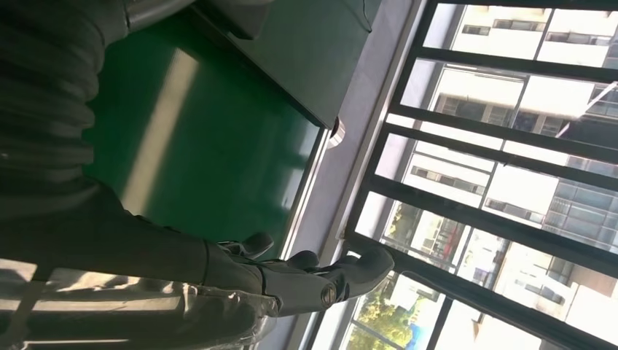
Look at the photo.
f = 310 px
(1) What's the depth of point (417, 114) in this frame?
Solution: 2.21 metres
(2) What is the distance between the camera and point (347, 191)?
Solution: 1.97 metres
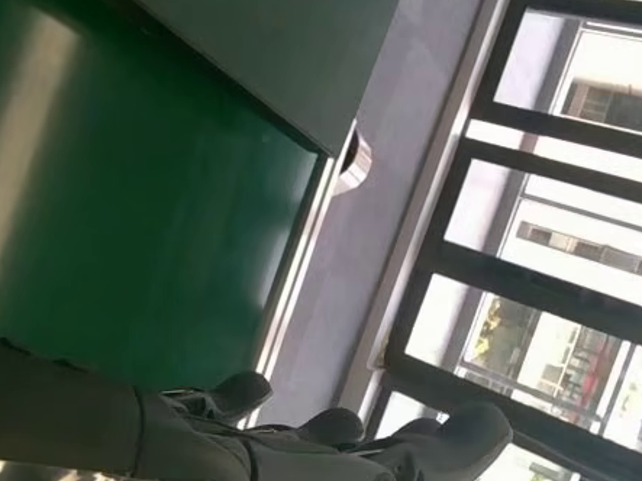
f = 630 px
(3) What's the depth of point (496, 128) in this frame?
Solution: 2.27 metres
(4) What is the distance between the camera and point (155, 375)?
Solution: 0.47 metres
